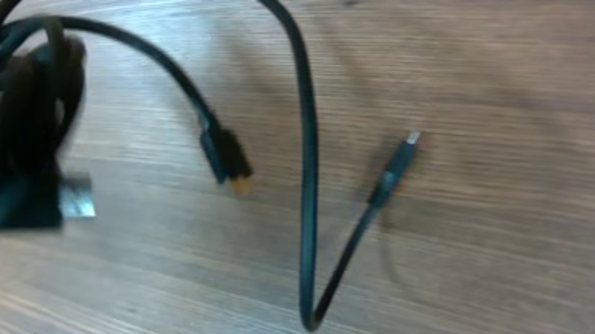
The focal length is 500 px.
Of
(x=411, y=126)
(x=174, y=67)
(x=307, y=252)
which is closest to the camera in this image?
(x=411, y=126)

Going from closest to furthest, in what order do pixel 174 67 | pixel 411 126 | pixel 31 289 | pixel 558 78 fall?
pixel 558 78 < pixel 411 126 < pixel 174 67 < pixel 31 289

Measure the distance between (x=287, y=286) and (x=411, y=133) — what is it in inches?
4.68

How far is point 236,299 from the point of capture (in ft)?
1.077

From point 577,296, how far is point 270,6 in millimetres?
224

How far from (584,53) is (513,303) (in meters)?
0.125

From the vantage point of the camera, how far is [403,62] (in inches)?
10.98

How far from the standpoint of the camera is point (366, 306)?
29.5 centimetres

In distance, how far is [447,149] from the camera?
10.77 inches

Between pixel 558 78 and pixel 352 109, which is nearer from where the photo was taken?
pixel 558 78

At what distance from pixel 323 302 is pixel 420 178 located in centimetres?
9.4

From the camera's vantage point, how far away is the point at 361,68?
288 mm

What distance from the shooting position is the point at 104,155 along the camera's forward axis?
36.2 cm

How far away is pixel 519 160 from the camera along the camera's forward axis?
0.262 metres

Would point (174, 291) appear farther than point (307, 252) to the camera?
Yes

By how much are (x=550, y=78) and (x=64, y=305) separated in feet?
1.232

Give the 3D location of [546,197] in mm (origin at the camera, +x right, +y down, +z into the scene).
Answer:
(119, 15, 258)

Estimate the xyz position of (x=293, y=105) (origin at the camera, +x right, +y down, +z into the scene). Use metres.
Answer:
(-0.003, -0.036, 0.304)

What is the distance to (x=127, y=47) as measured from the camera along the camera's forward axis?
347 mm

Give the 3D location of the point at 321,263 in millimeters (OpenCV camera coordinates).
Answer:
(14, 59, 303)

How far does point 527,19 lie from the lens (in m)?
0.257
